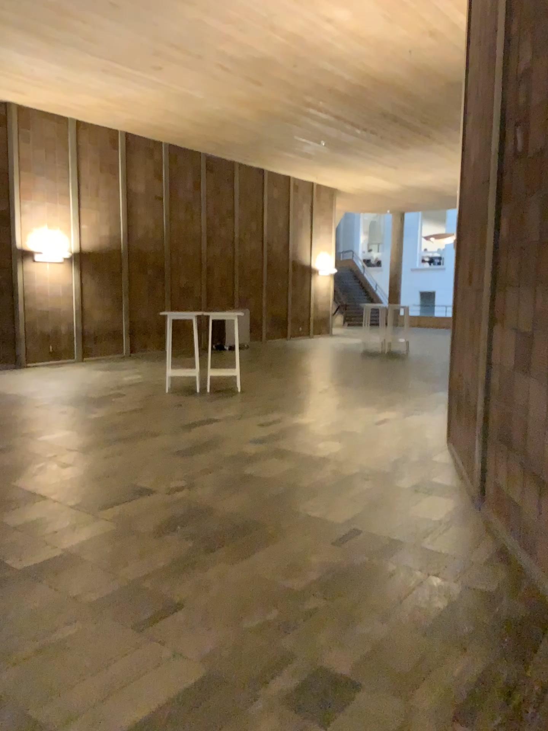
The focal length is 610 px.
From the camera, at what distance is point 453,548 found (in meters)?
3.68

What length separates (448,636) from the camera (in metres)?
2.75

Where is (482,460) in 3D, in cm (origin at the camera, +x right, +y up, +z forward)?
(146, -68, 432)

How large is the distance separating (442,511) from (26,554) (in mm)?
2715

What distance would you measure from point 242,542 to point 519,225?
2580 mm

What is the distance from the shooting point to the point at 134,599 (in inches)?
119

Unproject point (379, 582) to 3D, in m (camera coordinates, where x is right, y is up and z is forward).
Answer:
(0.55, -1.16, 3.25)

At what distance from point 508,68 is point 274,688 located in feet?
11.5

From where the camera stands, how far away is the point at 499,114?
366 cm

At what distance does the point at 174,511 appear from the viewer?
4.20 meters

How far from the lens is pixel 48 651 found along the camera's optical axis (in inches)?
103

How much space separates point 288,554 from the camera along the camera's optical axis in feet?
11.7

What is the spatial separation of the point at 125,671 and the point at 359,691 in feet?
3.08

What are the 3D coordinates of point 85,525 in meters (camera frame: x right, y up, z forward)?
(-1.21, -1.04, 3.92)

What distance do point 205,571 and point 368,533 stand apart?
3.65 feet

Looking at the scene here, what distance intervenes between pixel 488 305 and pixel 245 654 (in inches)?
103

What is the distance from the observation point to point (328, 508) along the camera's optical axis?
169 inches

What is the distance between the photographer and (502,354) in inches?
155
